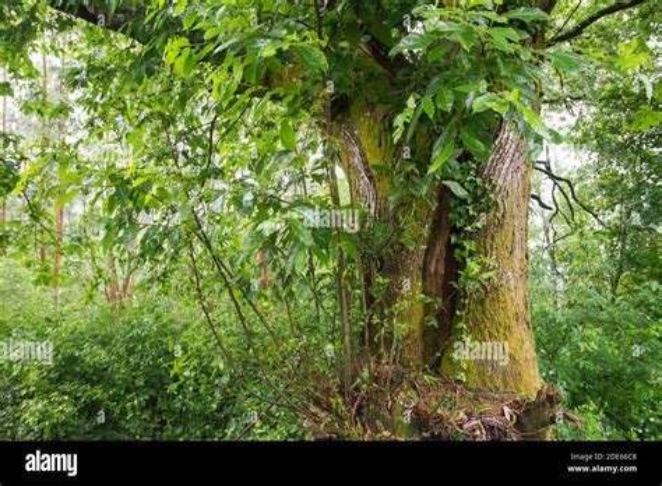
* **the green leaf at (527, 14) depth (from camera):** 91.7 in
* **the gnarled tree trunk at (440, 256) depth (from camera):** 141.7 in
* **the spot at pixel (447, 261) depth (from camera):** 143.0 in
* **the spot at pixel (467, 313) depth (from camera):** 139.7 in
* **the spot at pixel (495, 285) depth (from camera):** 140.9 in
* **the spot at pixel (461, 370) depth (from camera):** 138.3 in
